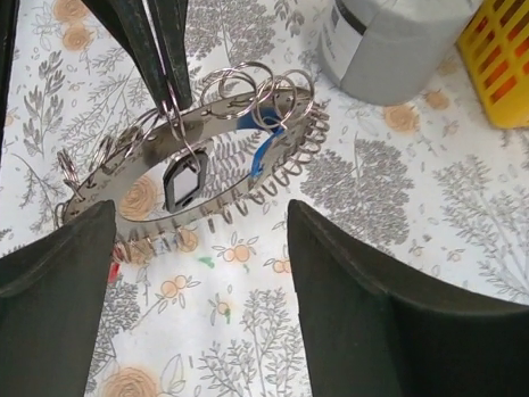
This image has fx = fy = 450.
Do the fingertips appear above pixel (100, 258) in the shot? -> Yes.
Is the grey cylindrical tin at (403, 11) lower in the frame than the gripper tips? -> No.
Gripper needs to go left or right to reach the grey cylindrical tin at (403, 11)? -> Right.
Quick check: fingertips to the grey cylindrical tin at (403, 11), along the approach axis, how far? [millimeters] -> About 183 mm.
